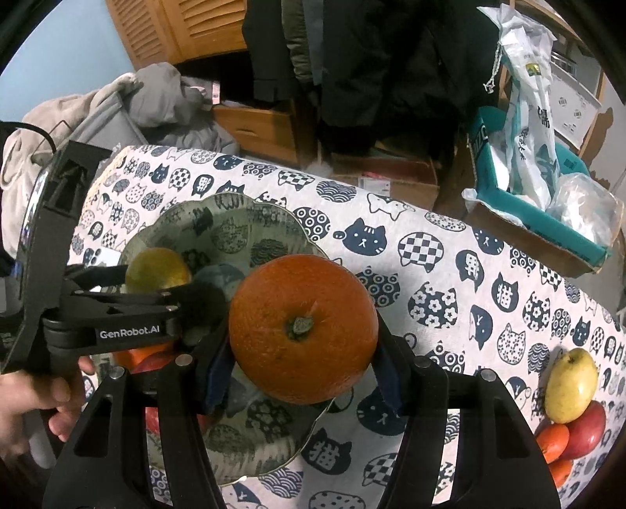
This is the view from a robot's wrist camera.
**What's the spatial distance between the spot at (470, 79) and the spot at (235, 241)?
A. 21.7 centimeters B. 44.5 centimeters**
B

**how far between the spot at (252, 376) and the spot at (481, 211)
A. 55.1 centimeters B. 81.3 centimeters C. 37.4 centimeters D. 119.8 centimeters**
C

**Is the gap between the camera and the spot at (470, 79) smaller than 15 centimeters?
A. Yes B. No**
B

**If you stretched a string from the spot at (328, 272) straight to the spot at (214, 193), how long would it be?
A. 43.2 centimeters B. 22.3 centimeters C. 5.9 centimeters D. 11.5 centimeters**
B

**Depth of the spot at (223, 422) from the viewer?
A. 10.3 centimeters B. 16.2 centimeters C. 6.6 centimeters**
B

**what depth is the spot at (252, 376) at
A. 37.5 centimeters B. 8.1 centimeters C. 80.5 centimeters D. 17.4 centimeters**
B

**Which of the spot at (481, 211) and the spot at (235, 241) is at the greater distance from the camera?
A. the spot at (235, 241) B. the spot at (481, 211)**
B

